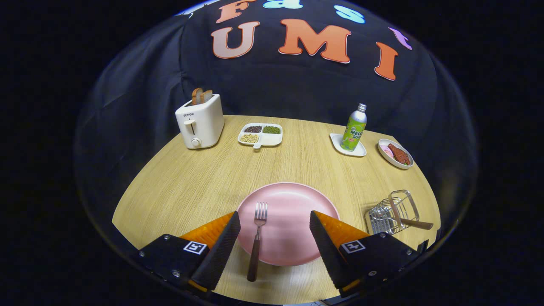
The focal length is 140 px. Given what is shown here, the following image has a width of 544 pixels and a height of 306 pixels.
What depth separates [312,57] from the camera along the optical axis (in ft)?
1.554

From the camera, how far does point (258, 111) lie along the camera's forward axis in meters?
0.755

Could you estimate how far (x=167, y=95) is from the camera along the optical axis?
596mm

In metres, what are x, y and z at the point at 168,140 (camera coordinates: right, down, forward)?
(-0.736, -0.149, 0.750)

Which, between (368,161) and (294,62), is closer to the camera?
(368,161)

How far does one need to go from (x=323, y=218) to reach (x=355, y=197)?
24.0 centimetres

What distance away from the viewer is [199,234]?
0.281ft

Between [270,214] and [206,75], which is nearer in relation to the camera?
[270,214]

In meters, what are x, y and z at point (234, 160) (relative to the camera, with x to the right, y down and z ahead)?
(-0.119, 0.007, 0.393)

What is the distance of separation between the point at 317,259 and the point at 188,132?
0.495 m

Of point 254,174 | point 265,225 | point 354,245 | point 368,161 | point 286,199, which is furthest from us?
point 368,161

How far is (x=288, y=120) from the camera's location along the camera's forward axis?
0.636 meters

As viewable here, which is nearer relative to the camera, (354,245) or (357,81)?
(354,245)

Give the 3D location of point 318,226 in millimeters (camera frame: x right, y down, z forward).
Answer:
(41, 73, 112)

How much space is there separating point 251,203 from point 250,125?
38.8 cm

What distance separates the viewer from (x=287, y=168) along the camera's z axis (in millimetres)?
377

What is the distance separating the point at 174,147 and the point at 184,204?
0.979 ft

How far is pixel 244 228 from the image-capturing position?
0.225 m

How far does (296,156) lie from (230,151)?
0.685 ft

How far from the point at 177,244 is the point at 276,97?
0.763 m

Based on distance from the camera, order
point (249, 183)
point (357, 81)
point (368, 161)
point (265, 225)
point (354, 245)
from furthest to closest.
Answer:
point (357, 81) > point (368, 161) > point (249, 183) > point (265, 225) > point (354, 245)

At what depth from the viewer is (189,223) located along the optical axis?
222mm

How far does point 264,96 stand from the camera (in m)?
0.681
